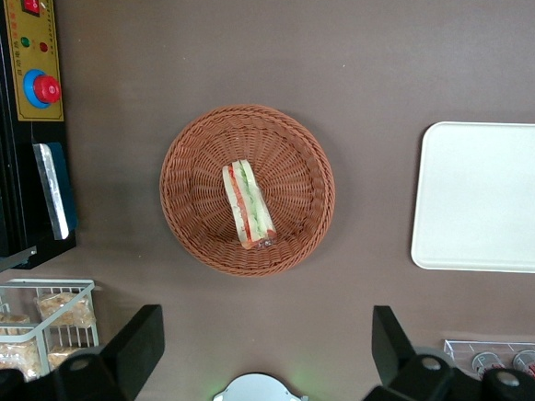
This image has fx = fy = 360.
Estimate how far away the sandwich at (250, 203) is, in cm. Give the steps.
Physical size ≈ 5.0 cm
Edges: (232, 208), (263, 200)
Apparent size = √((263 - 232)² + (208 - 200)²) = 32 px
Depth = focal length · physical size / apparent size = 360 · 5.0 / 32 = 56.2 cm
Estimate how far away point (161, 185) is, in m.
0.59
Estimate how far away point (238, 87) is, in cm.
60.4
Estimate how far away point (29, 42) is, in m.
0.53
